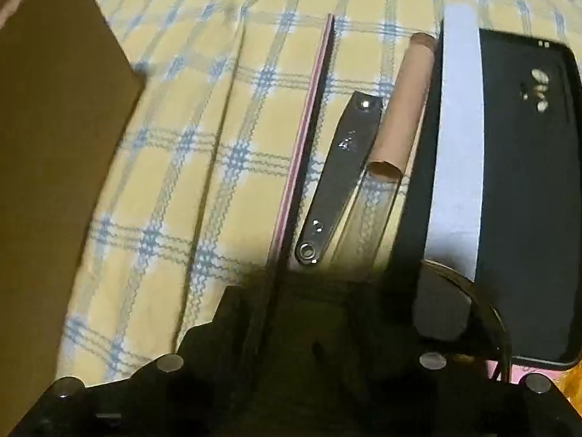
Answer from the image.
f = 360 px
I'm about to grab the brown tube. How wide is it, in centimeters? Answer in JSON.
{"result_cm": 1.5}
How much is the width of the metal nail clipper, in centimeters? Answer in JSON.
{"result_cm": 1.5}
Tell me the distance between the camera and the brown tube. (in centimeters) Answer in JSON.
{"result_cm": 14.1}
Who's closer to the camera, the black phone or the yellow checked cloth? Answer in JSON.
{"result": "black phone"}
